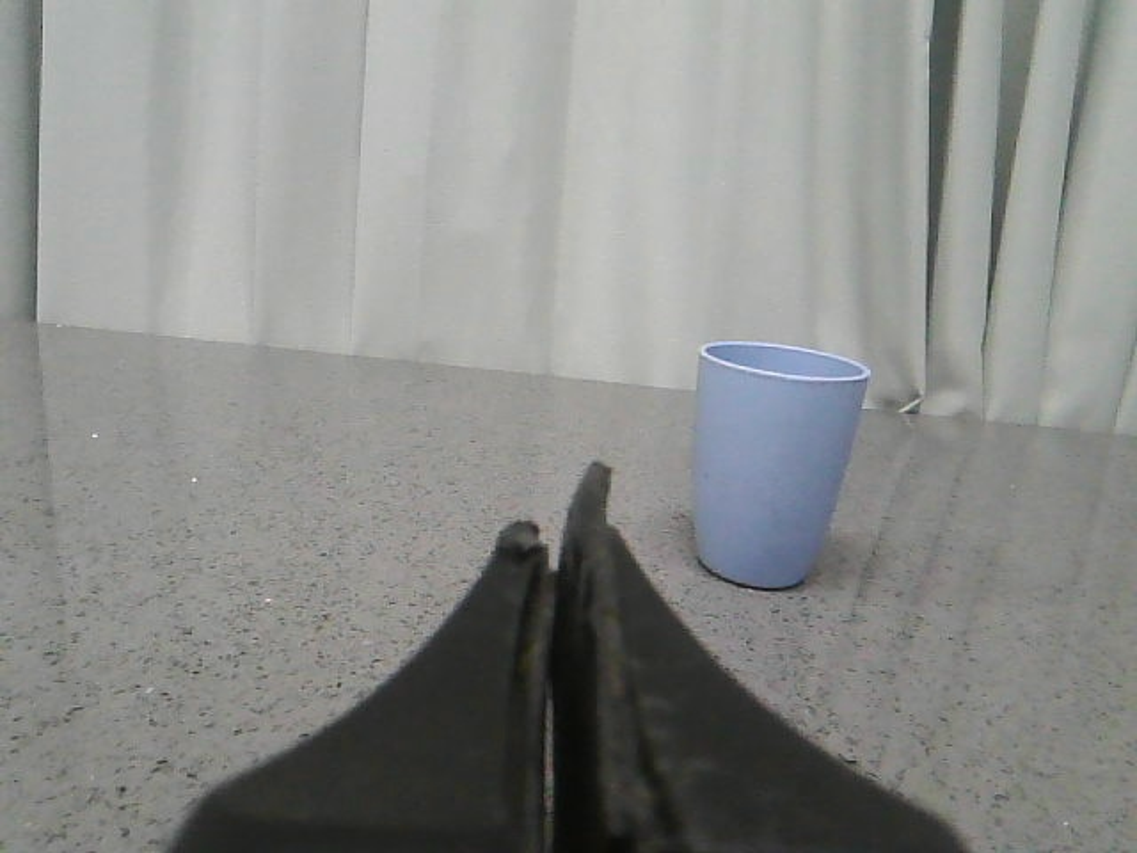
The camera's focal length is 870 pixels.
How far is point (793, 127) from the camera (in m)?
0.747
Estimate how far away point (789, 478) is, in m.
0.388
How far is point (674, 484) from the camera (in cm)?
54.8
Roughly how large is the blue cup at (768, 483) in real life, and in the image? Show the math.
Real size ≈ 12.2 cm
Opposite edges: (755, 585), (787, 347)
Size in the image = √((787 − 755)² + (585 − 347)²) = 240 px
